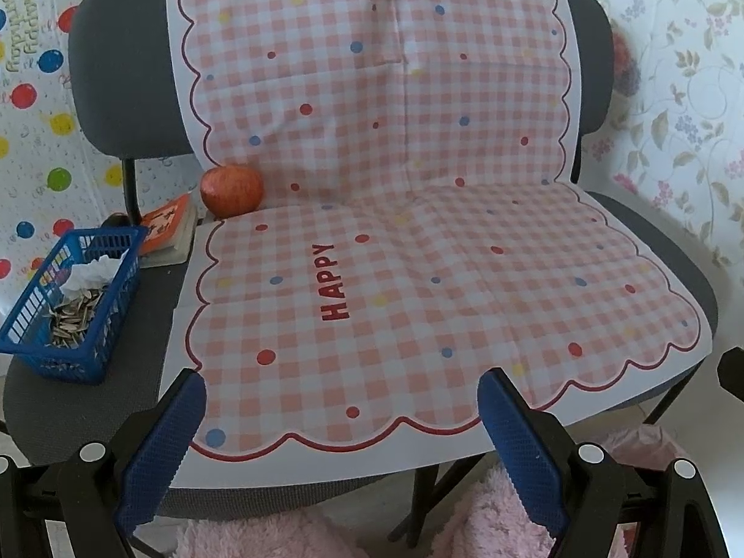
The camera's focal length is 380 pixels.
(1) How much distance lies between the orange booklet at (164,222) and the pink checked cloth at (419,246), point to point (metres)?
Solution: About 0.298 m.
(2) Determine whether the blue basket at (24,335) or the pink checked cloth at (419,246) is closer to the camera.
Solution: The blue basket.
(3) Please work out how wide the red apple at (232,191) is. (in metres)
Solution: About 0.083 m.
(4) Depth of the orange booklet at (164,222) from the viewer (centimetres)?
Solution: About 41.7 cm.
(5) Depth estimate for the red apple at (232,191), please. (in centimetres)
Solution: About 45.2 cm.
